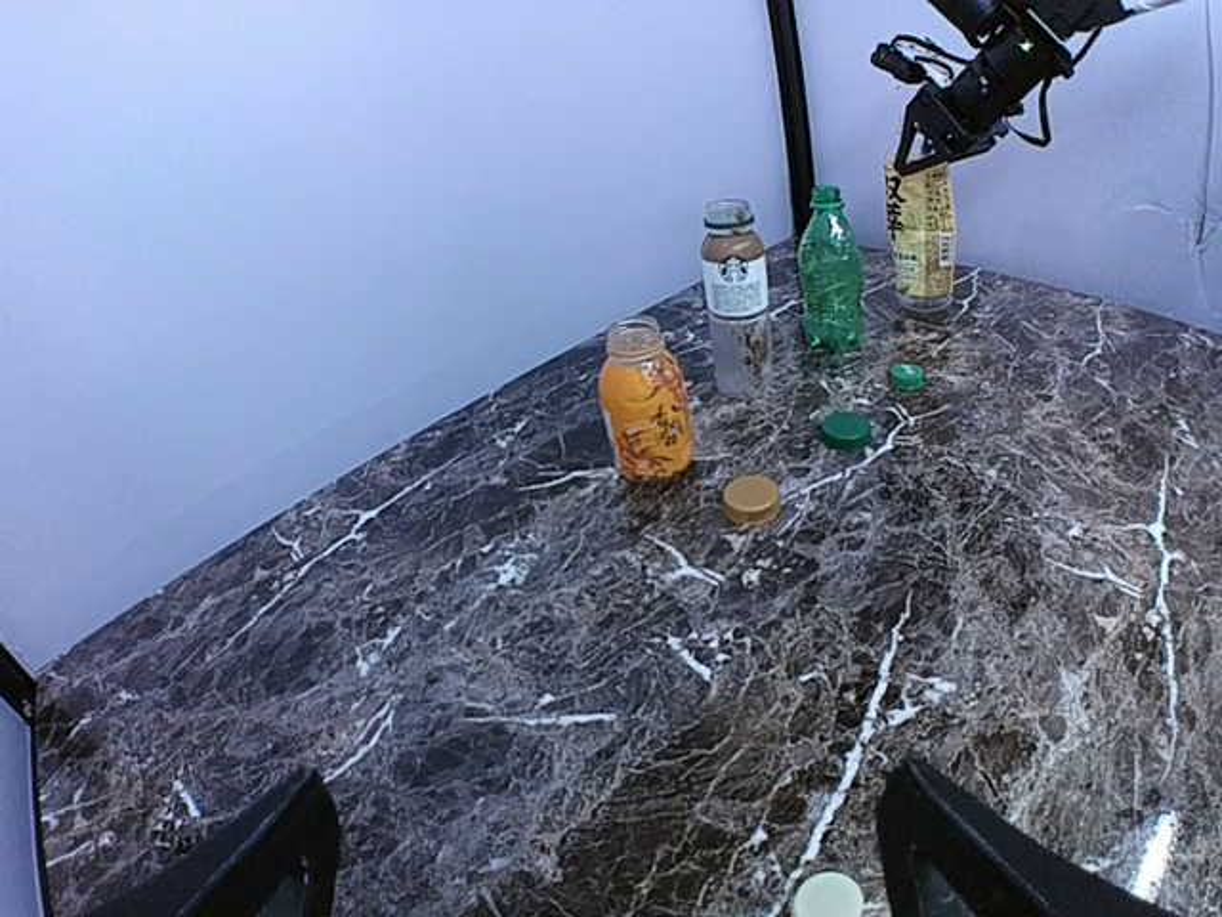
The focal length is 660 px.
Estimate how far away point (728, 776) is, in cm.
28.5
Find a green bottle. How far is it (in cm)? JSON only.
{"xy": [829, 256], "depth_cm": 55.2}
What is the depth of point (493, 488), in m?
0.526
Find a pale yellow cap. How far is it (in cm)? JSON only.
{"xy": [829, 893], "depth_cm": 21.6}
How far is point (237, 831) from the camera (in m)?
0.068
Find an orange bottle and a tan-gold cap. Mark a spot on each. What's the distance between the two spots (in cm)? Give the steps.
Orange bottle: at (642, 386), depth ≈ 44.4 cm
Tan-gold cap: at (749, 497), depth ≈ 43.7 cm
Gap across the image ≈ 10.5 cm
Depth gap = 44.4 − 43.7 = 0.7 cm
Straight-line distance = √(gap across the image² + depth gap²) = √(10.5² + 0.7²) = 10.5 cm
